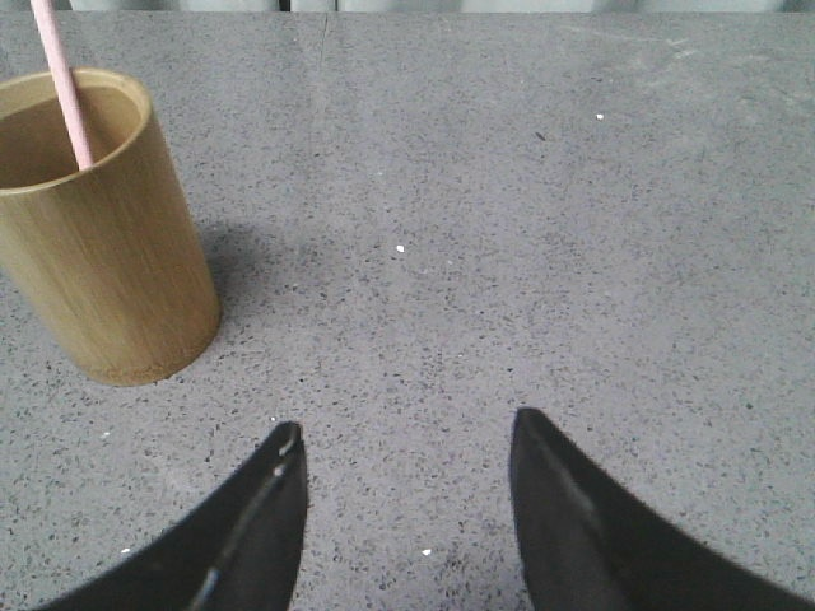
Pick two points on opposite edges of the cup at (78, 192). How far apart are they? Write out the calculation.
Physical size ~ 14.6 cm
Opposite edges: (39, 74), (143, 382)
Size in the image = sqrt((143 - 39)**2 + (382 - 74)**2) = 325 px
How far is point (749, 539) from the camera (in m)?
0.270
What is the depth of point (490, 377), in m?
0.323
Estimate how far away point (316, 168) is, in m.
0.431
